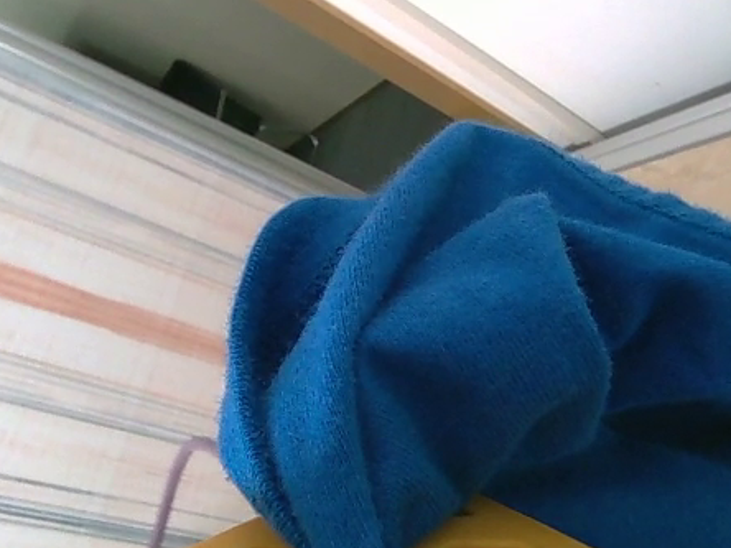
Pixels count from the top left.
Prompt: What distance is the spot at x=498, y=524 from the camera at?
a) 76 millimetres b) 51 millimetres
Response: a

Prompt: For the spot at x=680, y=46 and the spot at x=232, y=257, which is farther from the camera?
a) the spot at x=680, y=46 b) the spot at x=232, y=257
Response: b

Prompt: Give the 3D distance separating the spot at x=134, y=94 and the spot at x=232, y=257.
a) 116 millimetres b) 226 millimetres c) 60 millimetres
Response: b

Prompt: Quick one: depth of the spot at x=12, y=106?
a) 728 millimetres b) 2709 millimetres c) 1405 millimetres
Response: a

